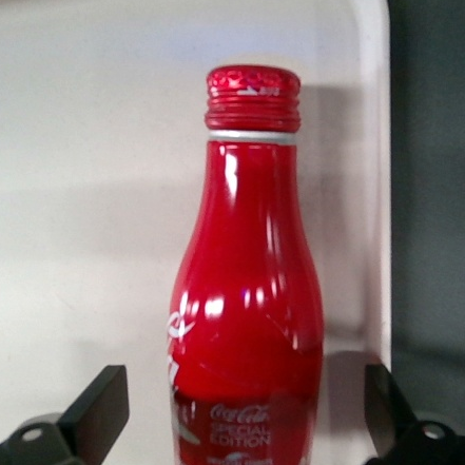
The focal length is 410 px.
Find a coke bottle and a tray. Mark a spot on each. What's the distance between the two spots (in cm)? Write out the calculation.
Coke bottle: at (247, 317), depth ≈ 12.4 cm
Tray: at (66, 132), depth ≈ 17.5 cm
Difference across the image ≈ 10.7 cm
Depth difference = 17.5 - 12.4 = 5.1 cm
Distance = sqrt(difference across the image^2 + depth difference^2) = sqrt(10.7^2 + 5.1^2) = 11.9 cm
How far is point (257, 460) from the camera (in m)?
0.131
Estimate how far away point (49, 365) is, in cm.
20.0
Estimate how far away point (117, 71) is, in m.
0.165
